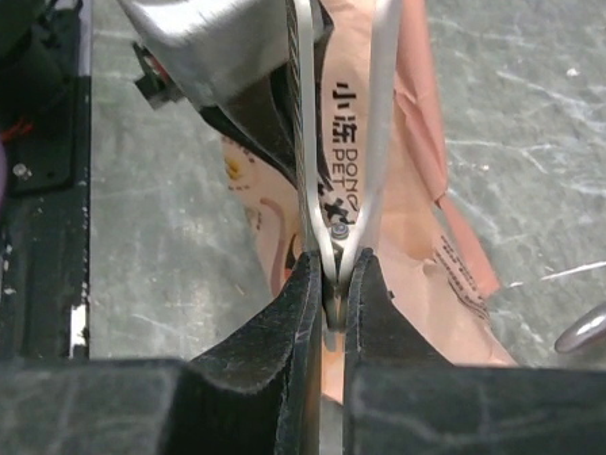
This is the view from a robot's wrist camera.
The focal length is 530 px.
The depth at pixel [460, 10] is 0.500 metres.
The depth at pixel [81, 317] is 0.406 metres.
The depth at pixel [273, 92] is 0.206 metres.
The depth at pixel [3, 72] is 0.429 metres.
The depth at pixel [183, 10] is 0.122 metres.
